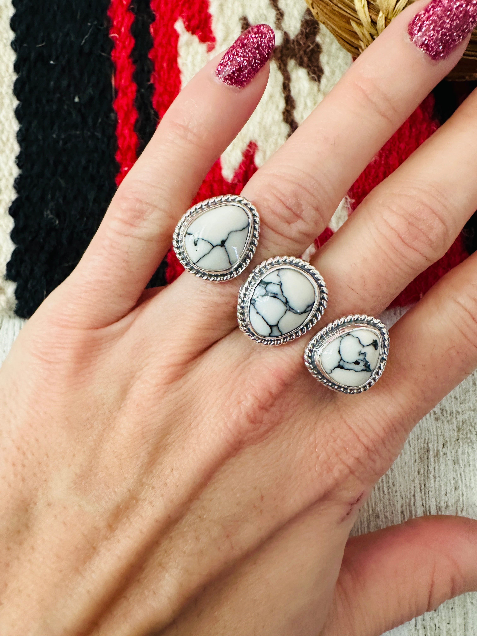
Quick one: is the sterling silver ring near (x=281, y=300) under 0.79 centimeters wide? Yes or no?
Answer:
No
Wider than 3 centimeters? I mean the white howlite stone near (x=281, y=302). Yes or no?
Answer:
No
